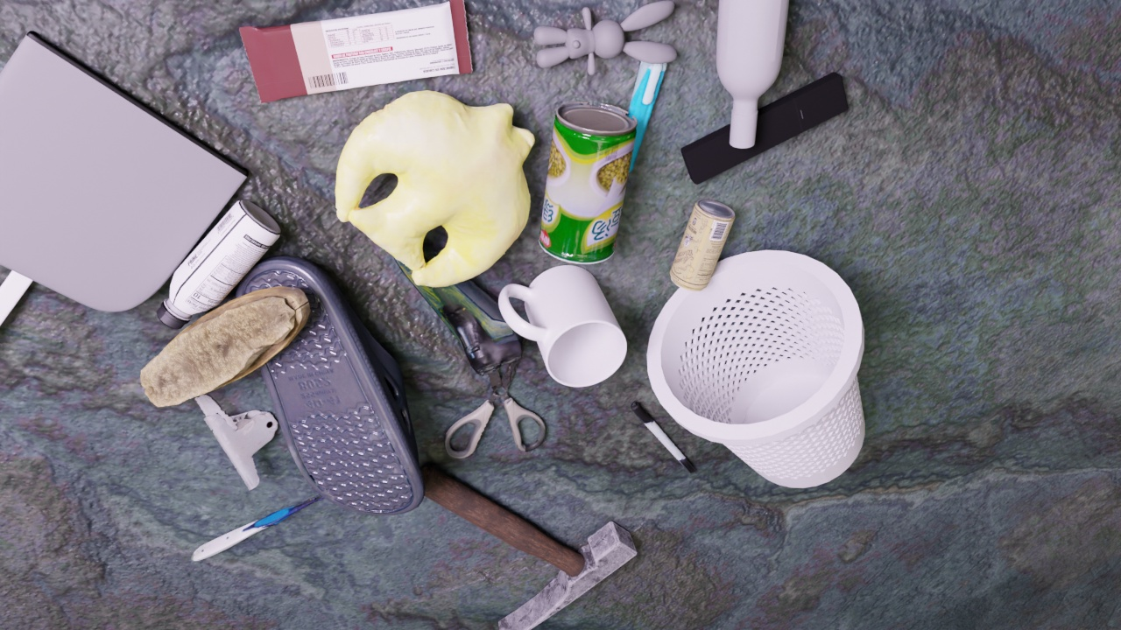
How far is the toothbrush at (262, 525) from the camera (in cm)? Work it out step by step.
Opposite edges: (191, 557), (319, 496)
Physical size across the view ≈ 14.9 cm
Size in pixels = √((319 - 191)² + (557 - 496)²) = 142 px
Focal length ≈ 800 px
Distance from the camera = focal length · physical size / size in pixels = 800 · 14.9 / 142 = 83.9 cm
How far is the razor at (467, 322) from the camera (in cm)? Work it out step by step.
Opposite edges: (423, 285), (486, 374)
Physical size across the view ≈ 9.6 cm
Size in pixels = √((486 - 423)² + (374 - 285)²) = 109 px
Distance from the camera = focal length · physical size / size in pixels = 800 · 9.6 / 109 = 70.5 cm
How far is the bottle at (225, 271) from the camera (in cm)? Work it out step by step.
Opposite edges: (266, 211), (164, 324)
Physical size across the view ≈ 12.1 cm
Size in pixels = √((266 - 164)² + (324 - 211)²) = 152 px
Distance from the camera = focal length · physical size / size in pixels = 800 · 12.1 / 152 = 63.7 cm
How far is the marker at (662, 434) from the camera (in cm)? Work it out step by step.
Opposite edges: (632, 402), (692, 472)
Physical size across the view ≈ 10.5 cm
Size in pixels = √((692 - 632)² + (472 - 402)²) = 92 px
Distance from the camera = focal length · physical size / size in pixels = 800 · 10.5 / 92 = 91.3 cm
